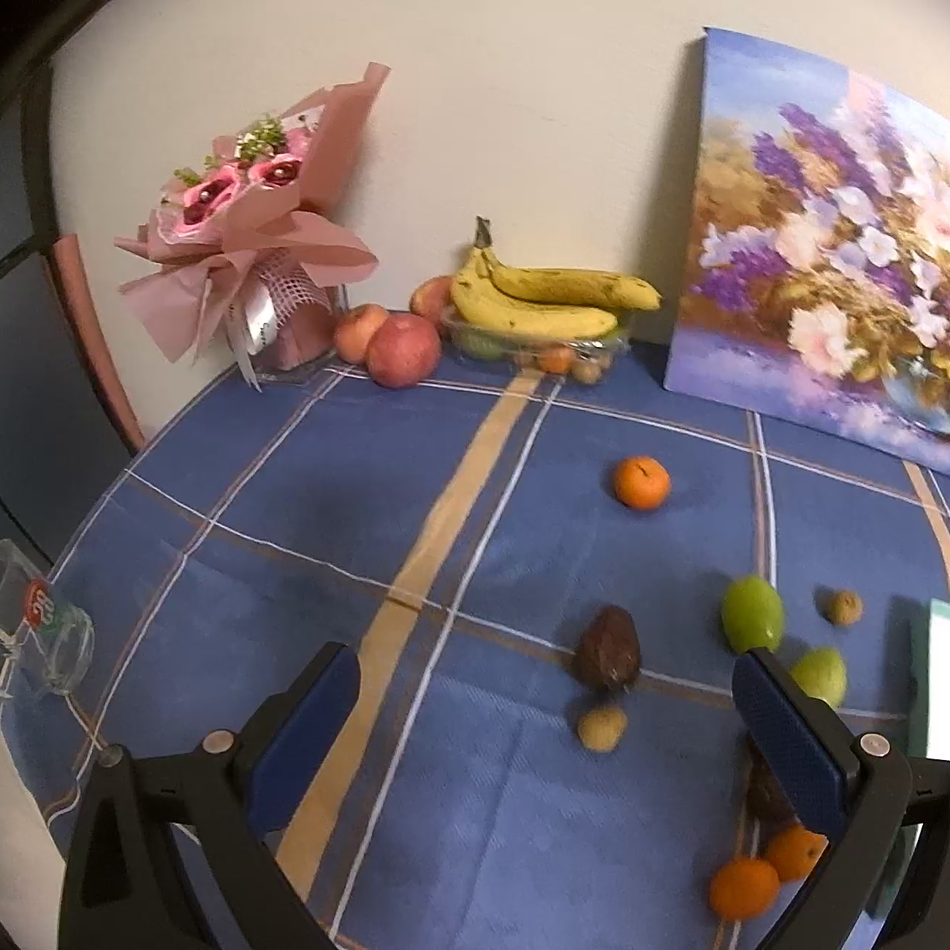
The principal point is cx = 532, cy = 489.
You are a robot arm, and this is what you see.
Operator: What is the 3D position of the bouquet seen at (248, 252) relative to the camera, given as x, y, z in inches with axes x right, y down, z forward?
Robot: (-9.0, -8.1, 9.9)
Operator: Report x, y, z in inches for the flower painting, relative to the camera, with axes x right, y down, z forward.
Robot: (12.8, -8.6, 11.5)
